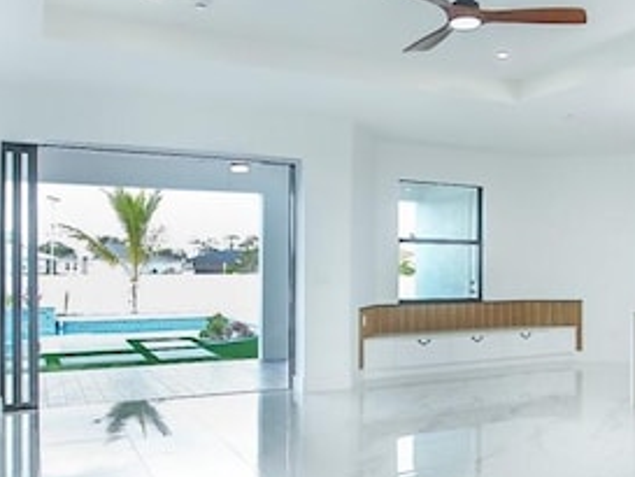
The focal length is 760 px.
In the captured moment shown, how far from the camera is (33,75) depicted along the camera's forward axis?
6218mm

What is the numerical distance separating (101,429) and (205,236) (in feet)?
20.9

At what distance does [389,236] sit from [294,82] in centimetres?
299

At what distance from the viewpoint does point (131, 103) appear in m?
6.89

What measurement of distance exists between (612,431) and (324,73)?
3464 millimetres

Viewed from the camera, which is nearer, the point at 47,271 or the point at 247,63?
the point at 247,63

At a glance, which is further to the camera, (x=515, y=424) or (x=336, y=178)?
(x=336, y=178)

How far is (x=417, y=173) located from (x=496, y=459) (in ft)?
15.7

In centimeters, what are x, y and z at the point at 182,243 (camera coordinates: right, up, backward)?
(-202, -10, -1225)

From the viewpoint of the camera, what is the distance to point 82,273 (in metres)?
12.4

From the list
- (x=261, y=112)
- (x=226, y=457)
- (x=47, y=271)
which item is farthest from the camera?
(x=47, y=271)

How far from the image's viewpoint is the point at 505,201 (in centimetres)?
937

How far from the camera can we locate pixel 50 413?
6612 millimetres

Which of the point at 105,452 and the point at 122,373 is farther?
the point at 122,373

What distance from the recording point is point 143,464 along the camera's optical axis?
482 centimetres

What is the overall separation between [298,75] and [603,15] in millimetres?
2279

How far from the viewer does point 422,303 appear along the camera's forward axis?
28.4 feet

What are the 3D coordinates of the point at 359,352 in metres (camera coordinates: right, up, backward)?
(0.45, -1.20, -7.89)

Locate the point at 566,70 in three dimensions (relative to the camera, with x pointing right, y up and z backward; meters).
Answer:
(2.02, 1.35, -6.00)

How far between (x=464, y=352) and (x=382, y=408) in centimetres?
233

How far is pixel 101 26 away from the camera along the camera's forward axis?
214 inches

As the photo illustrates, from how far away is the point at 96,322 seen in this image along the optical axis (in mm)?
12894

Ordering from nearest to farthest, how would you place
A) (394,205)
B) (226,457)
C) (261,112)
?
(226,457)
(261,112)
(394,205)
